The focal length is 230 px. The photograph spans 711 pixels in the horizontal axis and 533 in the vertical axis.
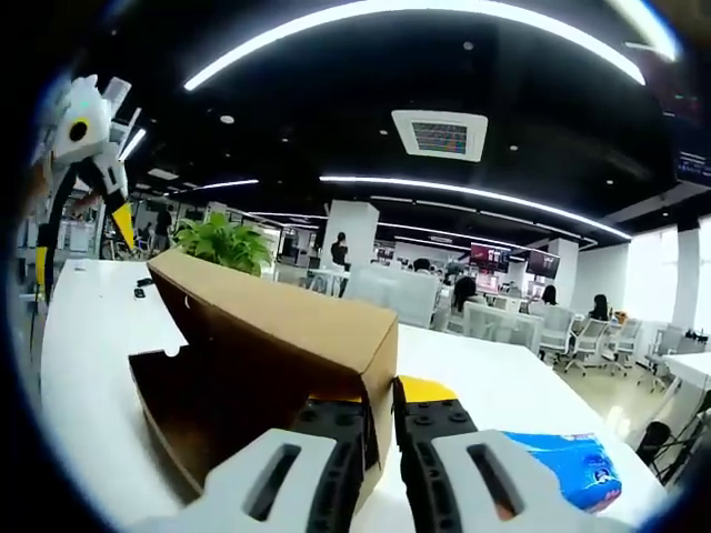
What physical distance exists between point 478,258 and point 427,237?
5.038 feet

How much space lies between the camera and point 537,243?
174.30 inches

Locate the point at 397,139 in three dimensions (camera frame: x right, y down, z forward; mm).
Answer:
(312, -1682, 2636)

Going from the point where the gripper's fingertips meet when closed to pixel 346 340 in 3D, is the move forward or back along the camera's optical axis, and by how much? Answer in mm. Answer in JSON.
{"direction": "back", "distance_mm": 39}

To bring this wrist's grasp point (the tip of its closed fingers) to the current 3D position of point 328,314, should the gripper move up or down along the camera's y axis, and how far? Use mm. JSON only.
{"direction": "up", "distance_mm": 35}

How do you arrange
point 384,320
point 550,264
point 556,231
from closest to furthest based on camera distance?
point 384,320, point 550,264, point 556,231

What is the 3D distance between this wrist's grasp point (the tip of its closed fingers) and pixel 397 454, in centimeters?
23.0

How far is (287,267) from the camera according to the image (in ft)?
15.582

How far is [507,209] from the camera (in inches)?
155.73

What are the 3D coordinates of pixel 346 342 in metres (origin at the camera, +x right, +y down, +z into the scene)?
(-0.010, 0.028, 0.087)

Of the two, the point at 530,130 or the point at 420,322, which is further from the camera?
the point at 530,130

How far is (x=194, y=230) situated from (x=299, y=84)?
7.039 ft

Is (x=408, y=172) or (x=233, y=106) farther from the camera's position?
(x=408, y=172)

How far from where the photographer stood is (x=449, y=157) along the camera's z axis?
8.580 ft

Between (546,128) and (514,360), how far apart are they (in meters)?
2.356

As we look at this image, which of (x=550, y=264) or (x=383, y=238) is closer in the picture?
(x=550, y=264)

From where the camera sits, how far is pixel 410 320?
3.532 feet

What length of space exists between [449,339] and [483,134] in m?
2.187

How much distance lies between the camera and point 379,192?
4.487m

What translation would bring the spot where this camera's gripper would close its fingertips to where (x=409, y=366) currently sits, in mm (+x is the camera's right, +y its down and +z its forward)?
(84, 192, 437)

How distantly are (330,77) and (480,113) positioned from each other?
4.966 feet

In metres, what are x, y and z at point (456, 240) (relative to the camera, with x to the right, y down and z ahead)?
(1.701, -0.629, 4.544)

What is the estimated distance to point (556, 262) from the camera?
8.768ft

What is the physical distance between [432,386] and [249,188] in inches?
228.46

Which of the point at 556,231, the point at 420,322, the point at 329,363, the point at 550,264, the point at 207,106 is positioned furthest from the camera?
the point at 556,231

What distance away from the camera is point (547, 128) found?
1543mm

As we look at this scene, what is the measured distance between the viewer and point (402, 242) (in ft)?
15.287
